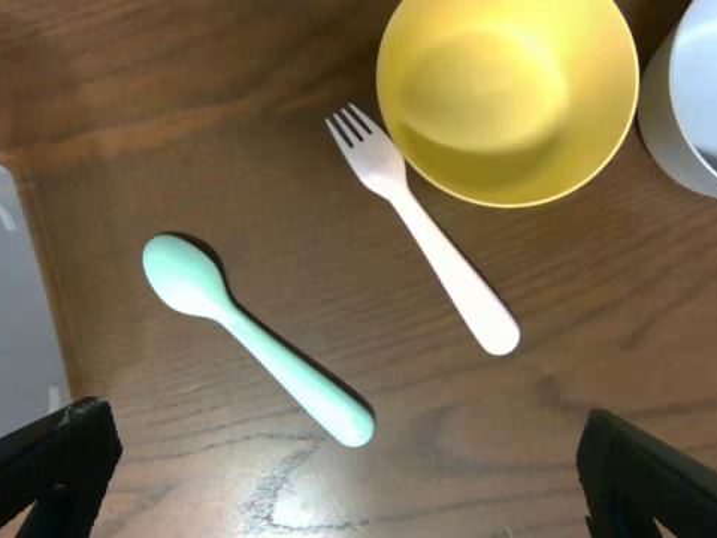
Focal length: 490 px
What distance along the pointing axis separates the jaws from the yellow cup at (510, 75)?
Close to 8.3 in.
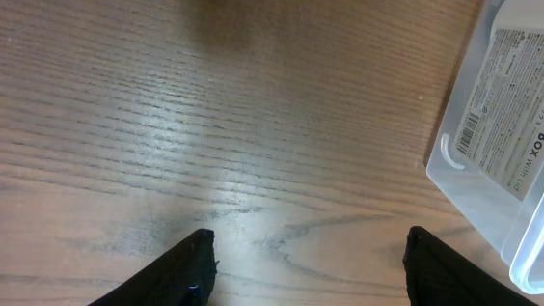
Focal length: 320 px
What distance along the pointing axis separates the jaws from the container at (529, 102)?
Close to 2.5 in.
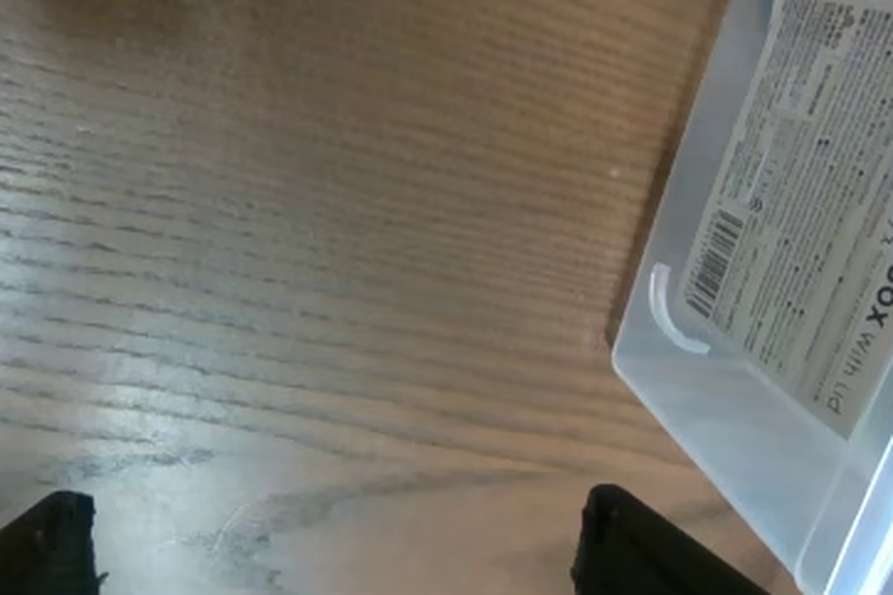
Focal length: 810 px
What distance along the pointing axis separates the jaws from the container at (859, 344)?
Close to 2.1 in.
